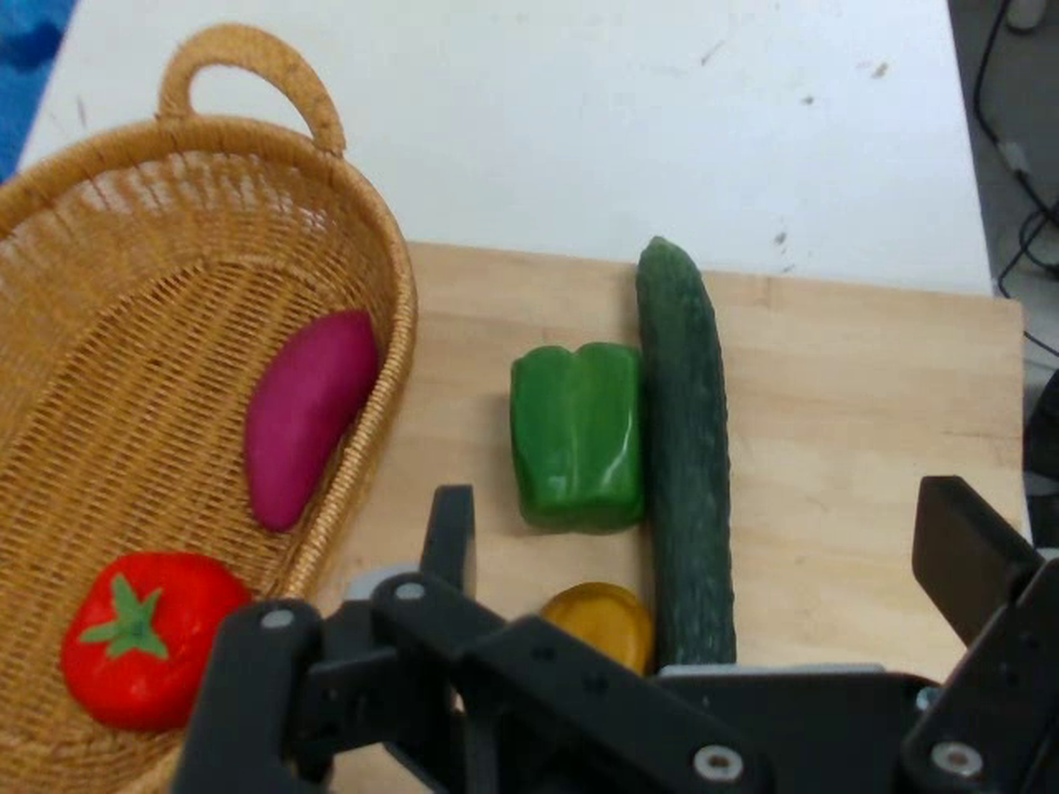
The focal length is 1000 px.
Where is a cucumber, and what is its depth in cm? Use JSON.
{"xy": [689, 455], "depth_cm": 45.0}
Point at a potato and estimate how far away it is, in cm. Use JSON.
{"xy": [599, 622], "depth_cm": 42.0}
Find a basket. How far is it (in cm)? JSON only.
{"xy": [98, 282], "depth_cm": 57.0}
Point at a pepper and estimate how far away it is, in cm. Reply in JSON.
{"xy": [576, 435], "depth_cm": 44.3}
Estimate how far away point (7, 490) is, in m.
0.526
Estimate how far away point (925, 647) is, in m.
0.441
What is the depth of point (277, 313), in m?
0.556
